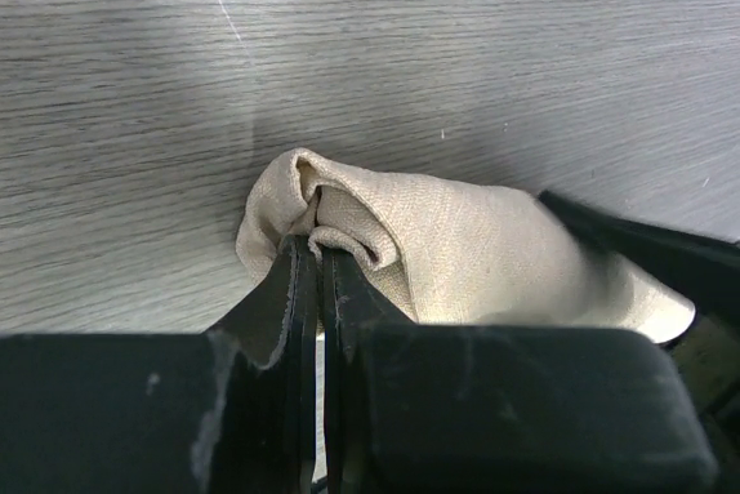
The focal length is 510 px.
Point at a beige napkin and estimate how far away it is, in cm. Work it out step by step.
Position in the image: (458, 252)
Edge pixels: (244, 213), (683, 297)
Span in the image = √((683 - 244)² + (297 - 213)²) = 447 px
True span ≈ 14.1 cm
Distance = focal length · true span / span in the image = 510 · 14.1 / 447 = 16.1 cm
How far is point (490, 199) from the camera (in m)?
0.17
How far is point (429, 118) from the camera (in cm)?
17.4
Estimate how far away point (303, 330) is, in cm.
8.1
